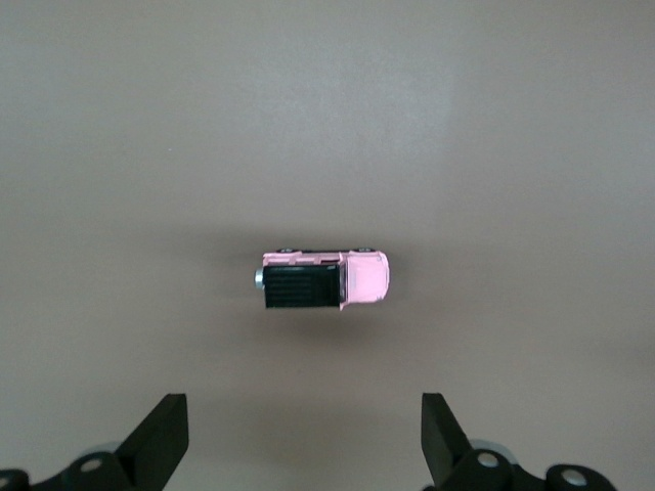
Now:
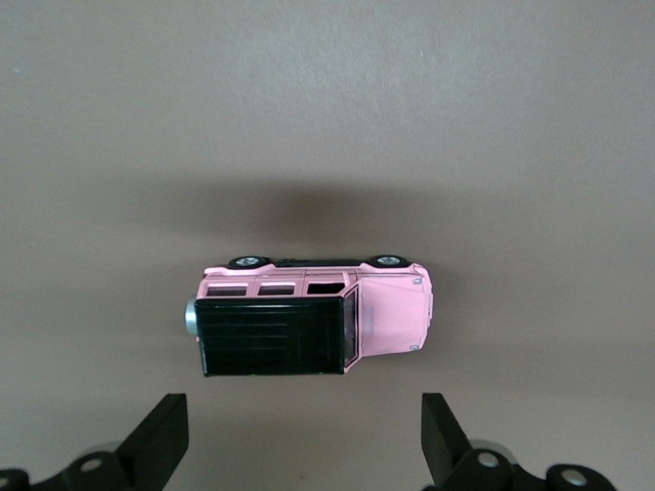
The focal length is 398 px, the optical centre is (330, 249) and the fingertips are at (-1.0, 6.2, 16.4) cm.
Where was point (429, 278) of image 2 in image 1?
[386, 259]
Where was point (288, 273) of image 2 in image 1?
[310, 255]
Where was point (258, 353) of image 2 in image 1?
[295, 295]
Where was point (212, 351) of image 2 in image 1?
[270, 293]
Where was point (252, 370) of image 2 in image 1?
[291, 305]
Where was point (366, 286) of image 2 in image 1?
[351, 262]
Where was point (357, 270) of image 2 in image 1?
[347, 254]
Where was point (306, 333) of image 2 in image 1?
[320, 284]
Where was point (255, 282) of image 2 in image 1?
[293, 259]
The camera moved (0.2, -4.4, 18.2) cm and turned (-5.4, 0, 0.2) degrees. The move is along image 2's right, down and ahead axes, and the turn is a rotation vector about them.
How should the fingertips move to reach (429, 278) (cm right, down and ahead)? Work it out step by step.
Same point in image 1: (386, 259)
Lens distortion: small
Corrected for the turn = (386, 259) rotated by (5.4, 0, -0.2) degrees = (386, 221)
Disparity in y = 221 - 278 = -57 px
Pixels from centre = 221 - 249 = -28 px
Depth = (focal length * move down - pixels from centre * move ahead) / disparity = (398 * (-4.4) - (-28) * 18.2) / (-57) = (-1751.2 - (-509.6)) / (-57) = -1241.6 / (-57) = 21.8 cm
Right of the camera = (x - centre x) * depth / focal length = (429 - 330) * 21.8 / 398 = 5.4 cm
Down from the camera = (y - centre y) * depth / focal length = (278 - 249) * 21.8 / 398 = 1.6 cm
Offset = (right, down, depth) - fingertips = (5.4, 1.6, 21.8) - (-1.0, 6.2, 16.4) = (6.4, -4.6, 5.4) cm
Between the fingers? no
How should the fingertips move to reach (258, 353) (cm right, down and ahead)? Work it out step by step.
Same point in image 1: (295, 295)
Lens distortion: small
Corrected for the turn = (295, 295) rotated by (5.4, 0, -0.2) degrees = (295, 257)
Disparity in y = 257 - 353 = -96 px
Pixels from centre = 257 - 249 = 8 px
Depth = (focal length * move down - pixels from centre * move ahead) / disparity = (398 * (-4.4) - 8 * 18.2) / (-96) = (-1751.2 - 145.6) / (-96) = -1896.8 / (-96) = 19.8 cm
Right of the camera = (x - centre x) * depth / focal length = (258 - 330) * 19.8 / 398 = -3.6 cm
Down from the camera = (y - centre y) * depth / focal length = (353 - 249) * 19.8 / 398 = 5.2 cm
Offset = (right, down, depth) - fingertips = (-3.6, 5.2, 19.8) - (-1.0, 6.2, 16.4) = (-2.6, -1.0, 3.4) cm
Between the fingers? no
